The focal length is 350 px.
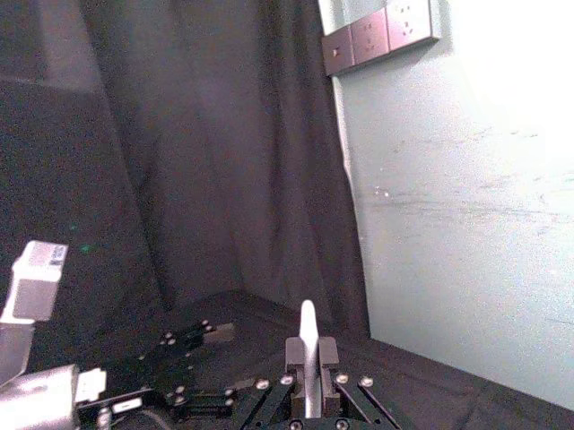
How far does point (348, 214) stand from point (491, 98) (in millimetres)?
387

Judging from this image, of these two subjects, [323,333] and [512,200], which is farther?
[512,200]

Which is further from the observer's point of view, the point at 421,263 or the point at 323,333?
the point at 421,263

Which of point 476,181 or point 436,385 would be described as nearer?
point 436,385

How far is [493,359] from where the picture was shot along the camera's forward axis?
0.723 metres

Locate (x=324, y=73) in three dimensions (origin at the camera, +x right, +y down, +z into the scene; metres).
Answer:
(0.090, -0.339, 0.841)

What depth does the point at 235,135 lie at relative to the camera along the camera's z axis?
0.815 m

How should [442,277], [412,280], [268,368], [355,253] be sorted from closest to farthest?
[268,368] → [442,277] → [412,280] → [355,253]

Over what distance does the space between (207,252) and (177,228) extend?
93mm

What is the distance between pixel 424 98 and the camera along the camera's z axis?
713 mm

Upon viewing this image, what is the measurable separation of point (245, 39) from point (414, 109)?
0.405 meters

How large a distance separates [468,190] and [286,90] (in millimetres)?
461

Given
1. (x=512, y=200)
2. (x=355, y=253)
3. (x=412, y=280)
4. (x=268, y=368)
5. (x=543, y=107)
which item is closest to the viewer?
(x=268, y=368)

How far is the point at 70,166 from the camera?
2.151ft

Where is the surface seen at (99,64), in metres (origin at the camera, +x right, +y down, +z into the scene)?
(-0.357, -0.288, 0.667)

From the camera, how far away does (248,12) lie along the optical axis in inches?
30.97

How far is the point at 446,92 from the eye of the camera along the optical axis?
2.228 ft

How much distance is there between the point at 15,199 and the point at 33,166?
66 mm

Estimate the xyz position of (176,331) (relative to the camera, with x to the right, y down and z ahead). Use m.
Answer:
(-0.118, 0.125, 0.378)

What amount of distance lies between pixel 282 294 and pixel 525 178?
1.911 feet

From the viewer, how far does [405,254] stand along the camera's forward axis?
0.828 m

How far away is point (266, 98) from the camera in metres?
0.829

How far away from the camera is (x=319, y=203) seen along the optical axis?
2.910 ft
